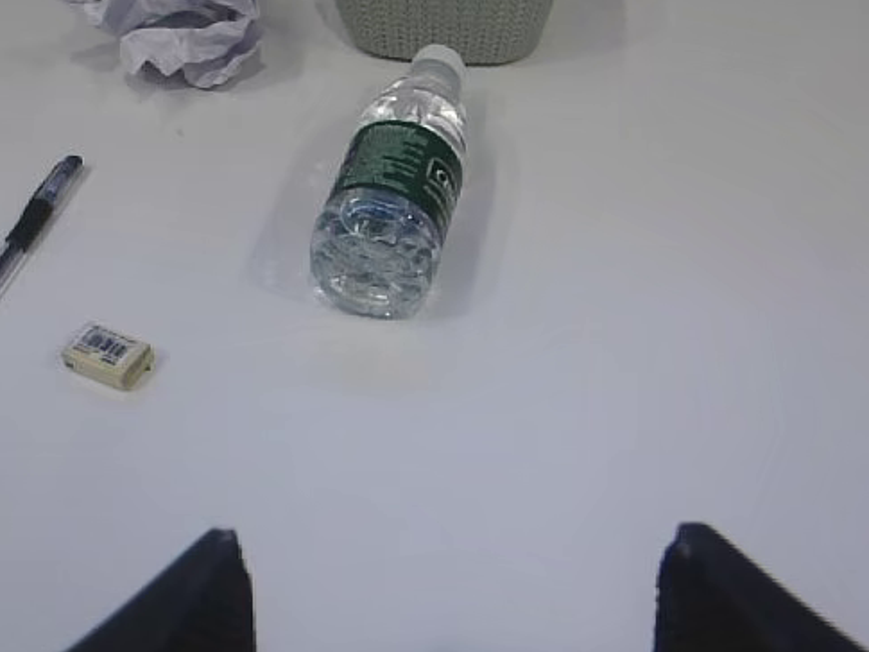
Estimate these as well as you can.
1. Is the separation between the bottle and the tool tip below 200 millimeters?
Nope
